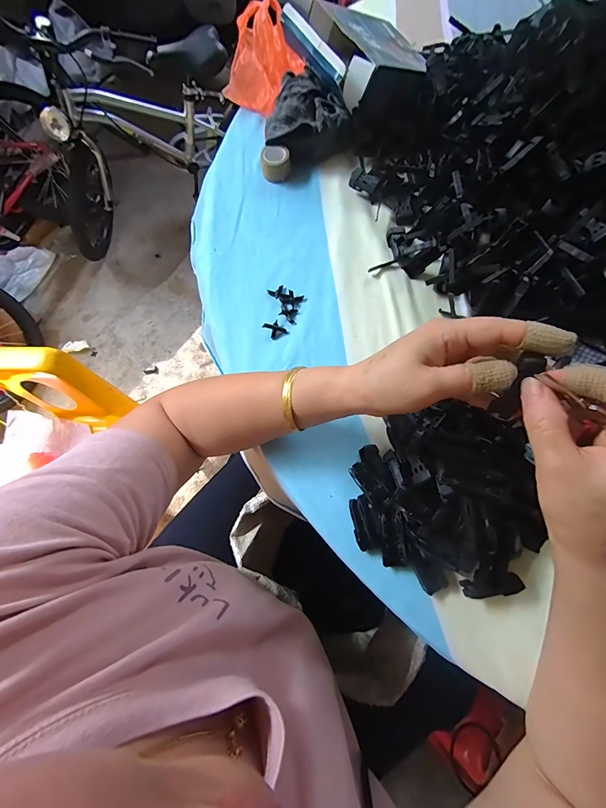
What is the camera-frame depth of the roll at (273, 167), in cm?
45.3
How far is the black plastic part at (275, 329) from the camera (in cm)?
38.7
